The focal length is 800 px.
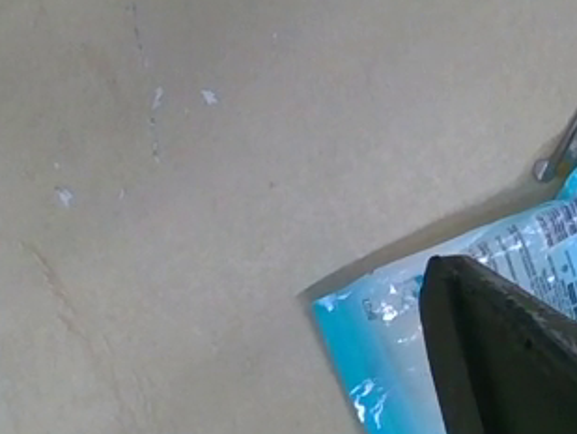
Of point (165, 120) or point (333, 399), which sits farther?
point (333, 399)

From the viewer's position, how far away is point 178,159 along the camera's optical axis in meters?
0.330

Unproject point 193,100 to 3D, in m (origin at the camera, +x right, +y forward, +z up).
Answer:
(-0.040, 0.328, 0.048)

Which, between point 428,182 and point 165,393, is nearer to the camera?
point 165,393

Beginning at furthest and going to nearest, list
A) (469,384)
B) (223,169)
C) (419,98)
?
(419,98)
(223,169)
(469,384)

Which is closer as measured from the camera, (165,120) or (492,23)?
(165,120)

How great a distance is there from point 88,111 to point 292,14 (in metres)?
0.095

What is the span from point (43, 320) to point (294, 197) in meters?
0.115

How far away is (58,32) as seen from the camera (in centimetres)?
30.6

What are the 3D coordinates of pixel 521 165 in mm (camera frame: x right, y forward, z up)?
(110, 385, 25)

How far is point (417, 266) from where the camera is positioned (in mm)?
359

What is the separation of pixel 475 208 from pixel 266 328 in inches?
4.45

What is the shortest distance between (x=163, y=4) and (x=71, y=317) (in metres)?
0.131

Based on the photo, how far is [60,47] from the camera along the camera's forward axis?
1.008ft

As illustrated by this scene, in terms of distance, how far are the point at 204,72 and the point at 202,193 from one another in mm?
50

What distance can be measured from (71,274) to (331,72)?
0.138 metres

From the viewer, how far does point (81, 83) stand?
12.28 inches

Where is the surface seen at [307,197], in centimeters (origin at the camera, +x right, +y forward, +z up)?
(0.8, 35.1, 0.9)

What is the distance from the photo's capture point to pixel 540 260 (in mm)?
371

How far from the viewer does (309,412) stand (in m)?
0.365

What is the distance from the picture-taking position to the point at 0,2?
0.297 meters

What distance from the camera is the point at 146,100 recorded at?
32.2cm

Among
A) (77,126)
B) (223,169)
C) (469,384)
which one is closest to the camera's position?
(469,384)
